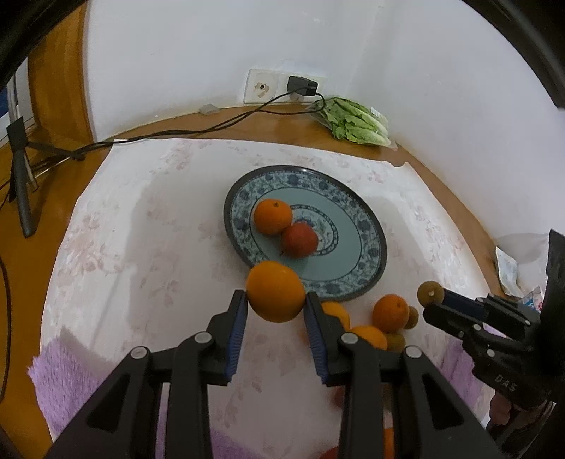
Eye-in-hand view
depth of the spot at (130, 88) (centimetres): 23.7
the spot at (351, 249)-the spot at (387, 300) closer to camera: spot at (387, 300)
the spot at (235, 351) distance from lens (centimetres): 8.1
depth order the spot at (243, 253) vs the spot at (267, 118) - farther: spot at (267, 118)
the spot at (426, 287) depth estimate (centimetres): 14.0
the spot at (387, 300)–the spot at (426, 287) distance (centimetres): 3.7
